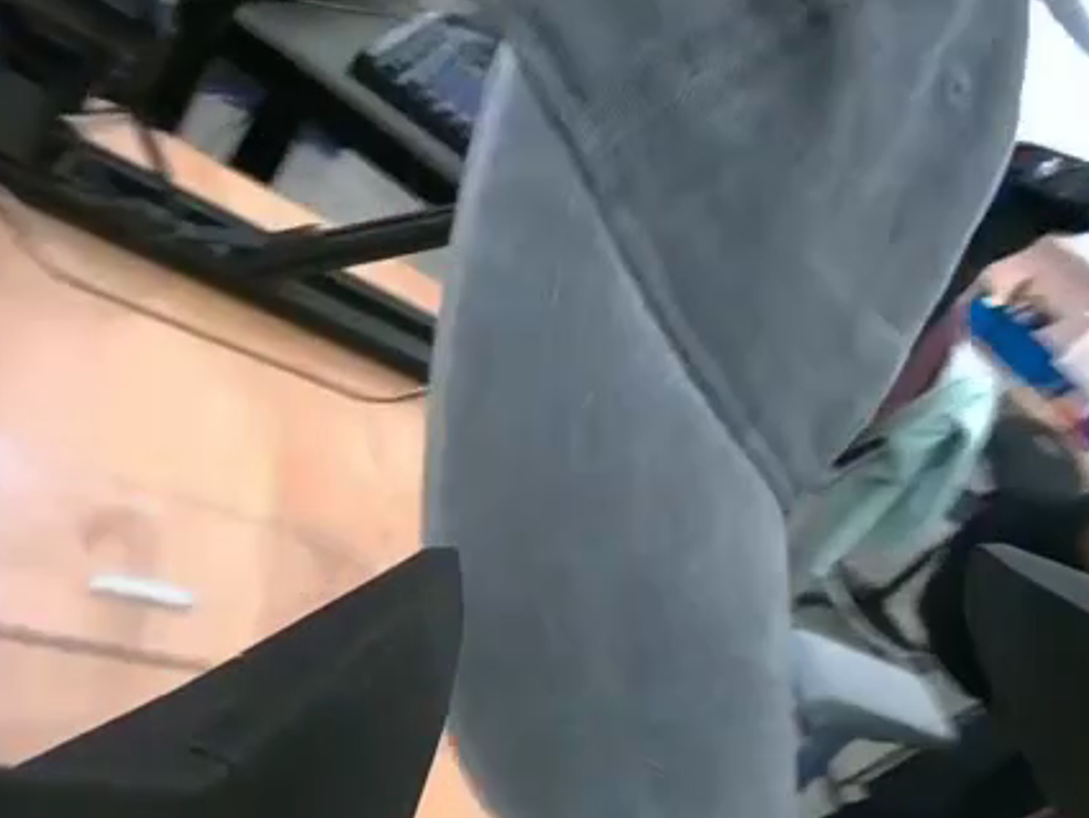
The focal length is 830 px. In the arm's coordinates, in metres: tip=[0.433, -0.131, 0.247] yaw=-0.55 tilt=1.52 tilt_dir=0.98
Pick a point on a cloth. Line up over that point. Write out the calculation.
Cloth: pixel (590, 434)
Going straight down, the gripper lands: below the picture
Offset right in the picture ≈ -0.018 m
Offset up in the picture ≈ 0.027 m
Picture right, in the arm's axes = (cos(yaw), sin(yaw)) = (cos(-0.55), sin(-0.55)) = (0.853, -0.523)
Picture up, in the arm's axes = (-sin(yaw), cos(yaw)) = (0.523, 0.853)
Move = offset right × picture right + offset up × picture up = -0.018 × (0.853, -0.523) + 0.027 × (0.523, 0.853) = (-0.001, 0.032) m
Target = tip + move = (0.433, -0.131) + (-0.001, 0.032) = (0.432, -0.099) m
Length of the move = √((-0.001)² + 0.032²) = 0.032 m
Lined up before moving (within 0.02 m)? 0.032 ≥ 0.02, so no
